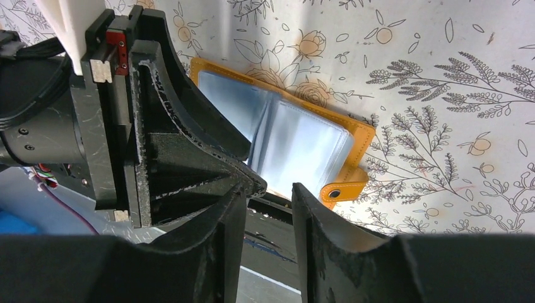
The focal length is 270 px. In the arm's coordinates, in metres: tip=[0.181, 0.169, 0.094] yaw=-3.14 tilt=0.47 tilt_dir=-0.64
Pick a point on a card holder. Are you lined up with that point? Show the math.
Card holder: at (340, 190)
Spot straight below the gripper: (308, 124)
Offset right in the picture ≈ 0.034 m
Offset up in the picture ≈ -0.049 m
Picture right, in the arm's axes = (cos(yaw), sin(yaw)) = (cos(-3.14), sin(-3.14)) = (-1.000, -0.002)
Picture up, in the arm's axes = (-sin(yaw), cos(yaw)) = (0.002, -1.000)
Move = offset right × picture right + offset up × picture up = 0.034 × (-1.000, -0.002) + (-0.049) × (0.002, -1.000) = (-0.034, 0.049) m
New position = tip + move = (0.181, 0.169) + (-0.034, 0.049) = (0.147, 0.218) m
Length of the move = √((-0.034)² + 0.049²) = 0.060 m
Lined up (within 0.02 m)? 0.060 ≥ 0.02, so no
